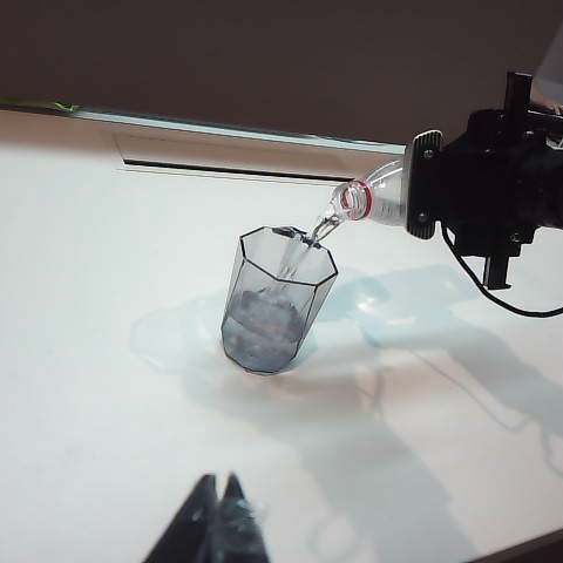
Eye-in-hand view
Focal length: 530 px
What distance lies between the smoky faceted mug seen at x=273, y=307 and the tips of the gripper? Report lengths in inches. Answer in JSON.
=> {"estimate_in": 12.4}
